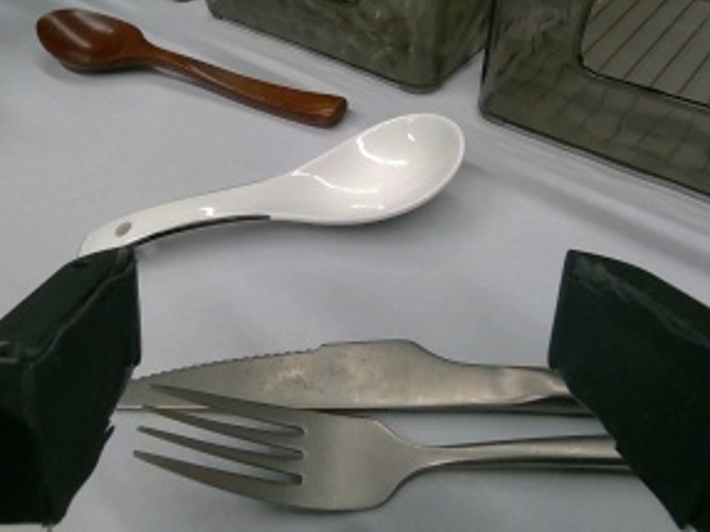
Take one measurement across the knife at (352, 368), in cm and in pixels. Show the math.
Physical size ≈ 1.9 cm
Edge pixels: (352, 341), (352, 408)
Size in the image = 408 − 341 = 67 px
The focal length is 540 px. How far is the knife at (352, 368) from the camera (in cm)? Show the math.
Distance from the camera = focal length × physical size ÷ size in the image = 540 × 1.9 ÷ 67 = 15.3 cm
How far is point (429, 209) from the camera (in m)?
0.184
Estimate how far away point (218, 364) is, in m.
0.152
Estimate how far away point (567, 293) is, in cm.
9.0
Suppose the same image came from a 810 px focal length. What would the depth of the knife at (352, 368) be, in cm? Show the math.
Distance from the camera = focal length × physical size ÷ size in the image = 810 × 1.9 ÷ 67 = 23.0 cm
